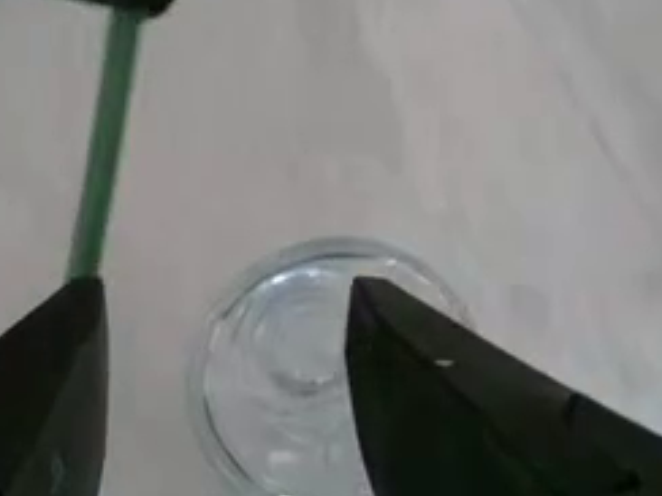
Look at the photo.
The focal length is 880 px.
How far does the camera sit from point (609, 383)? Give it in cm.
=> Approximately 27.7 cm.
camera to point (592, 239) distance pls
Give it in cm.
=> Approximately 29.8 cm.
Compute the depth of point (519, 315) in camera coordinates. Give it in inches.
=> Approximately 11.5 in.
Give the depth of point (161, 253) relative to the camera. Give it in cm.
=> Approximately 32.9 cm.
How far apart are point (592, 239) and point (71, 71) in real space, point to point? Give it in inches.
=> Approximately 9.0 in.
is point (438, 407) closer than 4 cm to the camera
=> No.
